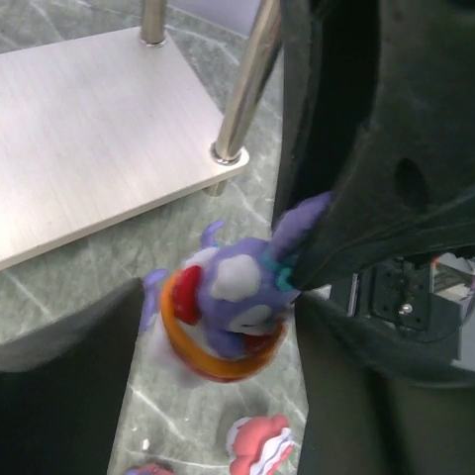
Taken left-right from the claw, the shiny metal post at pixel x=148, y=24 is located 0.083 m to the left.
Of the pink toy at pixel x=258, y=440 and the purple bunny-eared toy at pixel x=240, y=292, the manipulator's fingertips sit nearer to the purple bunny-eared toy.
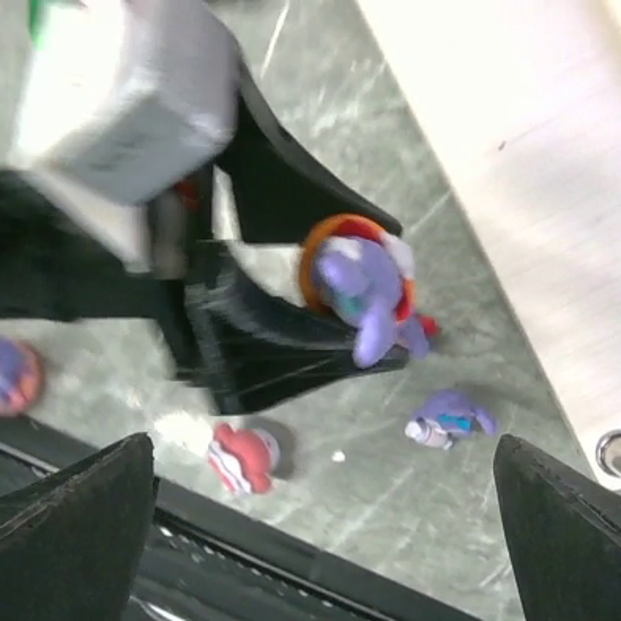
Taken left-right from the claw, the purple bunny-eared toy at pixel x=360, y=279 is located 0.010 m to the right.
